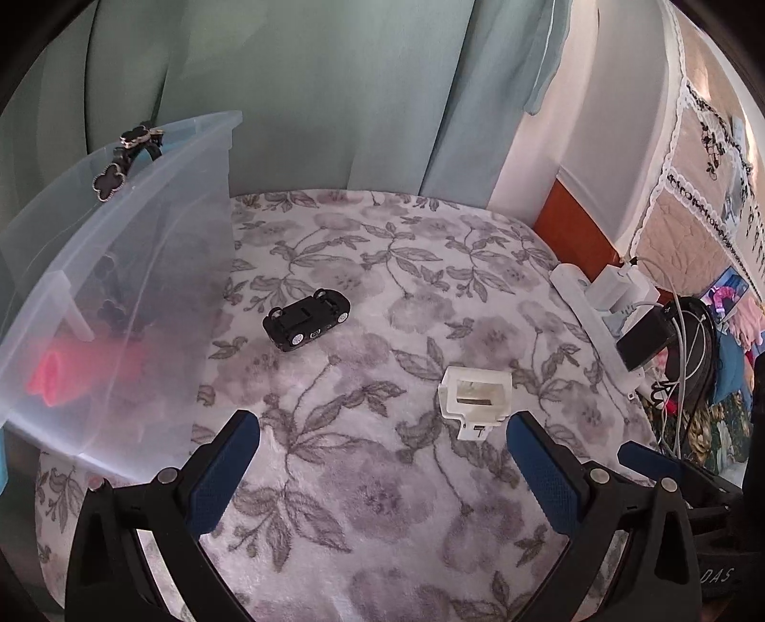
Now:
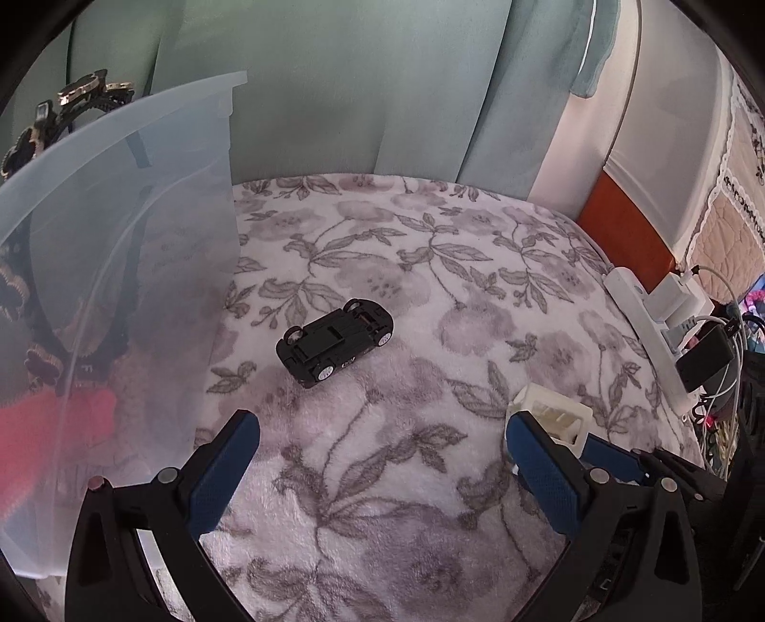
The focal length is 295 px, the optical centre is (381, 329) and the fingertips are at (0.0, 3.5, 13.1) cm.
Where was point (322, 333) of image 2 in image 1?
[296, 312]
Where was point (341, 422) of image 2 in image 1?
[308, 378]
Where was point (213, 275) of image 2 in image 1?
[214, 273]
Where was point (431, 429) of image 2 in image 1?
[377, 385]
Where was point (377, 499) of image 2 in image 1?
[333, 434]
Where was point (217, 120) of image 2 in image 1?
[220, 152]
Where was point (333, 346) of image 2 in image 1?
[304, 321]
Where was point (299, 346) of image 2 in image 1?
[279, 320]
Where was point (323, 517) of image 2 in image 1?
[292, 446]
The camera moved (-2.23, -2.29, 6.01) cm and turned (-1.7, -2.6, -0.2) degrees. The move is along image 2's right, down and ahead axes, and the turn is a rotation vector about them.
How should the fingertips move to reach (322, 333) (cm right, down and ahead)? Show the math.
In image 1: (296, 312)
Lens distortion: small
With the camera's turn undone = (296, 312) rotated by (1.7, 2.6, 0.2) degrees = (310, 303)
Shift in y = 303 - 333 = -30 px
Pixels from centre = 303 - 329 = -26 px
Depth = (focal length · move down - pixels from centre · move ahead) / shift = (295 · (-2.29) - (-26) · 6.01) / (-30) = (-675.55 - (-156.26)) / (-30) = -519.29 / (-30) = 17.3 cm
Right of the camera = (x - centre x) · depth / focal length = (322 - 381) · 17.3 / 295 = -3.5 cm
Down from the camera = (y - centre y) · depth / focal length = (333 - 329) · 17.3 / 295 = 0.2 cm
From the fingertips = (right, down, depth) - fingertips = (-3.5, 0.2, 17.3) - (0.0, 3.5, 13.1) = (-3.5, -3.3, 4.2) cm
If I closed now, would that point be between the fingertips? no
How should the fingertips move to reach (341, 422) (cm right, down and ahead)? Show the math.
In image 1: (308, 378)
Lens distortion: small
With the camera's turn undone = (308, 378) rotated by (1.7, 2.6, 0.2) degrees = (322, 368)
Shift in y = 368 - 422 = -54 px
Pixels from centre = 368 - 329 = 39 px
Depth = (focal length · move down - pixels from centre · move ahead) / shift = (295 · (-2.29) - 39 · 6.01) / (-54) = (-675.55 - 234.39) / (-54) = -909.94 / (-54) = 16.9 cm
Right of the camera ≈ -2.4 cm
Down from the camera ≈ 5.6 cm
From the fingertips = (right, down, depth) - fingertips = (-2.4, 5.6, 16.9) - (0.0, 3.5, 13.1) = (-2.4, 2.1, 3.8) cm
If I closed now, would that point be between the fingertips? no
